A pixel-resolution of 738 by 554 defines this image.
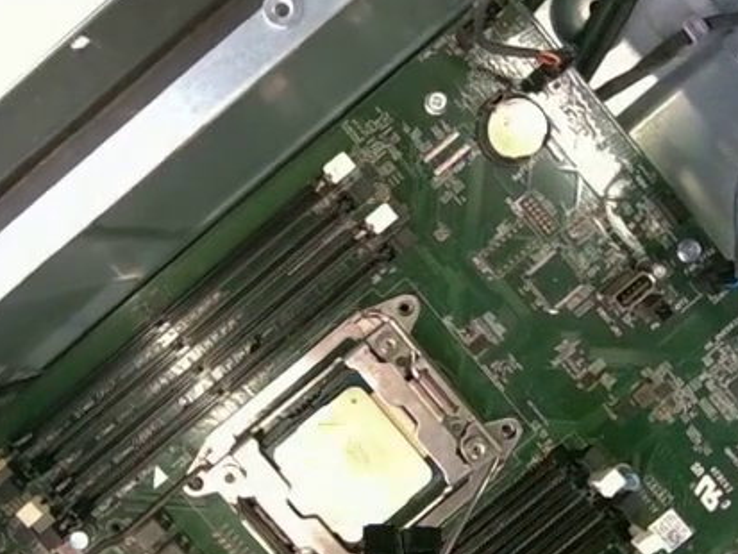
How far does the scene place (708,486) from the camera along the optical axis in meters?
0.251

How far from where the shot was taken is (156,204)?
0.160 m

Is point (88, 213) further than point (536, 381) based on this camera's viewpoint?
No

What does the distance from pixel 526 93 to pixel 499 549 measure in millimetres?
156

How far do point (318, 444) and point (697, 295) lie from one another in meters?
0.140

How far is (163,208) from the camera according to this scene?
0.171m

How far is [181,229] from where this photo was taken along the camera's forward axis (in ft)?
0.689

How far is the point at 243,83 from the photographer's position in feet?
0.297

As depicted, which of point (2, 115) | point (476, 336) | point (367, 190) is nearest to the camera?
point (2, 115)

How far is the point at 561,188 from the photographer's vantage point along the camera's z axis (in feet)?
0.797

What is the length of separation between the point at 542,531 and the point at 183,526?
0.410 feet

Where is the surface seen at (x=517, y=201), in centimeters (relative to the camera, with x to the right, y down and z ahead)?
(5.0, -2.6, 24.2)

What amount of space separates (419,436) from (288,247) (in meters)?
0.077

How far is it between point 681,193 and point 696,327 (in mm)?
49

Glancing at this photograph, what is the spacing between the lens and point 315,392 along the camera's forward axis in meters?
0.238

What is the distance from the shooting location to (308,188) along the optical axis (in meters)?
0.235

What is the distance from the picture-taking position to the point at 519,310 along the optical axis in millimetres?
244

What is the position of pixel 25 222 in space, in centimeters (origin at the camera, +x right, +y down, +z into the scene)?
(-4.4, -0.7, 9.0)

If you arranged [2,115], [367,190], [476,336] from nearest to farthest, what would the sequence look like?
[2,115] → [367,190] → [476,336]

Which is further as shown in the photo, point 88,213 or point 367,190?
point 367,190

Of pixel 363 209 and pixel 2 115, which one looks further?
pixel 363 209

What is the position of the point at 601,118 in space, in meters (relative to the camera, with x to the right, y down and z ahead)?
(0.079, -0.054, 0.242)

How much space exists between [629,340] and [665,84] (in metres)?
0.093
